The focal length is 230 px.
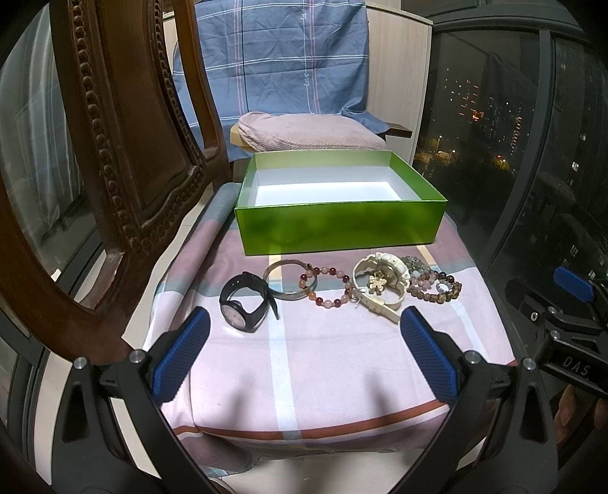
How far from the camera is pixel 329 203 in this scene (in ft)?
0.850

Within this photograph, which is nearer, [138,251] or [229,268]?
[138,251]

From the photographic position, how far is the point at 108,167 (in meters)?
0.136

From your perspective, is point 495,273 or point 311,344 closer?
point 311,344

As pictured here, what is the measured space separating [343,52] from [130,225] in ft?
3.714

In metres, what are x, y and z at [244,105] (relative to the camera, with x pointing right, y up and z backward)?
(-0.264, 0.614, -0.899)

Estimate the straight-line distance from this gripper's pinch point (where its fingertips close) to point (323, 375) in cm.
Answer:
9.7

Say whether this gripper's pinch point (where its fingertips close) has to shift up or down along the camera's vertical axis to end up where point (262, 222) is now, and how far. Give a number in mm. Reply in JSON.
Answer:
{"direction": "up", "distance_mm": 57}

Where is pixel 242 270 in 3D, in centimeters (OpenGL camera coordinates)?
(-7.5, -3.5, -27.9)

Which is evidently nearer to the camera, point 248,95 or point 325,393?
point 325,393

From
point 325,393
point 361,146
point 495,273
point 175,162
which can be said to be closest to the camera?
point 325,393

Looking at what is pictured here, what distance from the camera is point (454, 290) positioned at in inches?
9.33

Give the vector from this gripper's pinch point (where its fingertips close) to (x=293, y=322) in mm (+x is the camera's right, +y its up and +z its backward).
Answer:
(-9, -46, -92)

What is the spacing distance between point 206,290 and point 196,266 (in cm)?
3.0

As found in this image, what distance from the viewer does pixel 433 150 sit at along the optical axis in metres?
1.062

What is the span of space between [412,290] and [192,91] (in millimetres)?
439

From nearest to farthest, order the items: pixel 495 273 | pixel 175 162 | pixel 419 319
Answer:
pixel 419 319, pixel 175 162, pixel 495 273

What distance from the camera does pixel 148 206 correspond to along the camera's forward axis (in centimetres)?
19.6

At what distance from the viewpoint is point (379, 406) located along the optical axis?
0.152m

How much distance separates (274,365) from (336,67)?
1.157m

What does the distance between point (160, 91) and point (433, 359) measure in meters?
0.343

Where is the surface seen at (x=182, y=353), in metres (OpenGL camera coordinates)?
(-0.048, -0.045, -0.077)

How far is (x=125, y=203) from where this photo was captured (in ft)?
0.520

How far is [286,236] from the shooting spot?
283 mm

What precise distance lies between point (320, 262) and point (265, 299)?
0.093 meters

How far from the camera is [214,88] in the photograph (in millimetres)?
833

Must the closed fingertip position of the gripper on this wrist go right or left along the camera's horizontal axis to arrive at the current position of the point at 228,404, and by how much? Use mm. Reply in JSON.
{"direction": "left", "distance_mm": 63}
